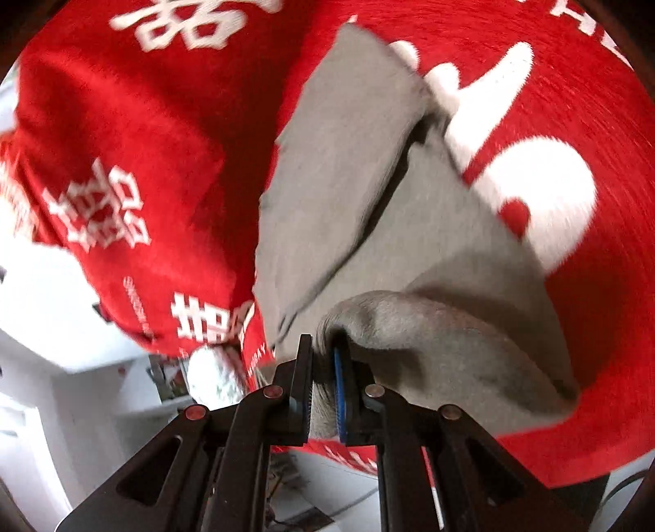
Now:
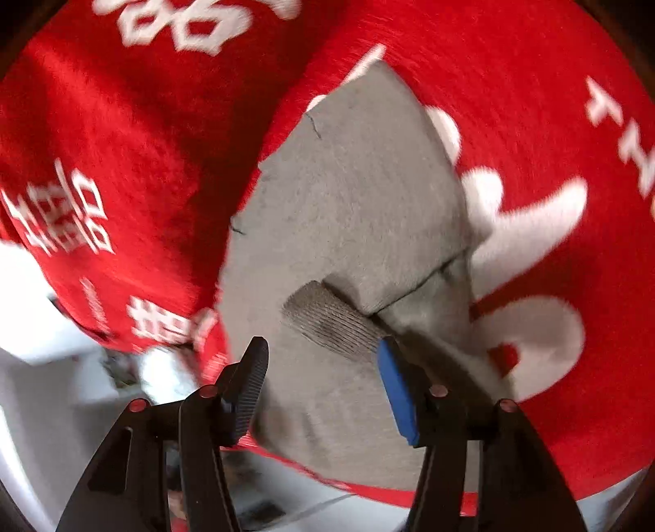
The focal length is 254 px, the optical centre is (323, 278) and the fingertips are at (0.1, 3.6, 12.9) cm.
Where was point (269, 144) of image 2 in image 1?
[282, 120]
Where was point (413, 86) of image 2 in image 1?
[379, 33]
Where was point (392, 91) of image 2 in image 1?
[362, 41]
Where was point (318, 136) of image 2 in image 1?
[315, 104]
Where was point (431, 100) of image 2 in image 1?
[393, 38]
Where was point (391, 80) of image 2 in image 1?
[361, 34]
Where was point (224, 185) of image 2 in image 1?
[248, 164]
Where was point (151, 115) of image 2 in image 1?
[173, 106]
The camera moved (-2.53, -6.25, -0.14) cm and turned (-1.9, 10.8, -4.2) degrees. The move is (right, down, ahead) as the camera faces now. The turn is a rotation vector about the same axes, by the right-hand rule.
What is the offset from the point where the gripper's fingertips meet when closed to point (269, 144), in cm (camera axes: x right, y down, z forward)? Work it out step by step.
In image 1: (282, 120)
Lens distortion: too large to triangulate
Estimated depth ≈ 25.8 cm
Right of the camera ≈ -6.2 cm
Down from the camera ≈ -15.4 cm
From the fingertips = (right, down, depth) - fingertips = (-6.2, -15.4, 25.8) - (0.1, 3.6, 12.9) = (-6.3, -19.0, 12.9) cm
Between the fingers? no
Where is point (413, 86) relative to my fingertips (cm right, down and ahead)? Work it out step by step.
In image 1: (379, 33)
Lens distortion: too large to triangulate
Estimated depth ≈ 12.0 cm
Right of the camera ≈ 5.8 cm
Down from the camera ≈ -12.4 cm
From the fingertips = (right, down, depth) - fingertips = (5.8, -12.4, 12.0) - (0.1, 3.6, 12.9) = (5.7, -16.0, -0.9) cm
Between the fingers? no
